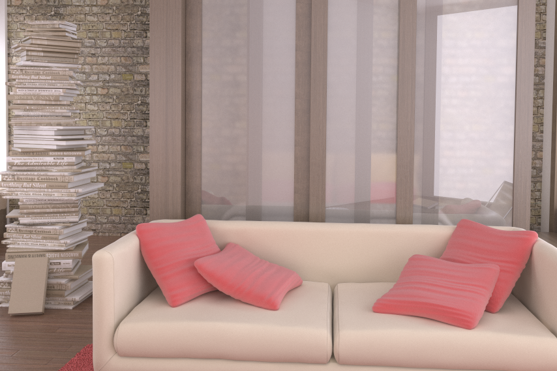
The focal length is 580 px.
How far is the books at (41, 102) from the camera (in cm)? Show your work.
Edges: (11, 101), (70, 103)
Actual size ≈ 44.4 cm
Size in pixels = √((70 − 11)² + (103 − 101)²) = 59 px
Distance from the camera = focal length × actual size / size in pixels = 580 × 44.4 / 59 = 436.5 cm
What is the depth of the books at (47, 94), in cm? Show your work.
Edges: (10, 94), (76, 95)
Actual size ≈ 50.1 cm
Size in pixels = √((76 − 10)² + (95 − 94)²) = 66 px
Distance from the camera = focal length × actual size / size in pixels = 580 × 50.1 / 66 = 440.3 cm
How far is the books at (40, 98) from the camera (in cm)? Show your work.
Edges: (7, 96), (73, 98)
Actual size ≈ 49.8 cm
Size in pixels = √((73 − 7)² + (98 − 96)²) = 66 px
Distance from the camera = focal length × actual size / size in pixels = 580 × 49.8 / 66 = 437.6 cm
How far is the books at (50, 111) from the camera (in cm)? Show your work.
Edges: (13, 110), (79, 112)
Actual size ≈ 50.2 cm
Size in pixels = √((79 − 13)² + (112 − 110)²) = 66 px
Distance from the camera = focal length × actual size / size in pixels = 580 × 50.2 / 66 = 441.2 cm
